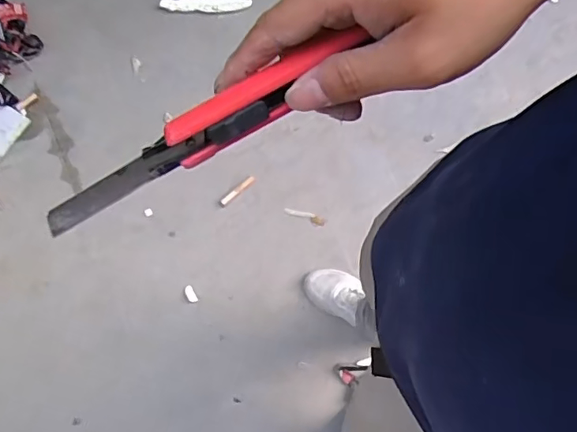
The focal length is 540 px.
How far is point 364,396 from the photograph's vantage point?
2.605 ft

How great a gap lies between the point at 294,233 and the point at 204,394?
1.526ft

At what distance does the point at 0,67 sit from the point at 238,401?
3.546 ft

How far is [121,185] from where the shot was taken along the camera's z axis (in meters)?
0.277

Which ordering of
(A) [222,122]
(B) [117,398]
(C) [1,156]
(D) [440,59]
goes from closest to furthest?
(D) [440,59], (A) [222,122], (B) [117,398], (C) [1,156]

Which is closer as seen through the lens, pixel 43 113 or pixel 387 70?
pixel 387 70

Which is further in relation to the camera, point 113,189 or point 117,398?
point 117,398

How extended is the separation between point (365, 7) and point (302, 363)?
1.193m

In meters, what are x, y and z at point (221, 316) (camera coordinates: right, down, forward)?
(-0.171, 0.257, 1.353)

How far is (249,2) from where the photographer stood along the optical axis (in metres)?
1.523

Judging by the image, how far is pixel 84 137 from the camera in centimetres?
147.3

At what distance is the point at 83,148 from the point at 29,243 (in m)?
0.296

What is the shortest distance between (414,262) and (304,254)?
3.353 feet

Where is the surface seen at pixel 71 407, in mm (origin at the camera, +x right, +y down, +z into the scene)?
(-527, 467, 1269)

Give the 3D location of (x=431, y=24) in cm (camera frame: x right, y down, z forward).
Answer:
(6.0, -8.0, 22.9)

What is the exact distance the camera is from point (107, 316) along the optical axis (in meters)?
1.311

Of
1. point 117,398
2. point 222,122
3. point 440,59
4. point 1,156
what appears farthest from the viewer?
point 1,156

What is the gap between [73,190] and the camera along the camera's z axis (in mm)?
1435

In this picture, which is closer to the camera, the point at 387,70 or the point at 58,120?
the point at 387,70

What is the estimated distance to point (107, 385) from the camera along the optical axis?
4.196 feet

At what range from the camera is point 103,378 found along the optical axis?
1.282m

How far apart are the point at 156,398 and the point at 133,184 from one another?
113.5 centimetres

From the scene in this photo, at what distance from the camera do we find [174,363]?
1316 mm
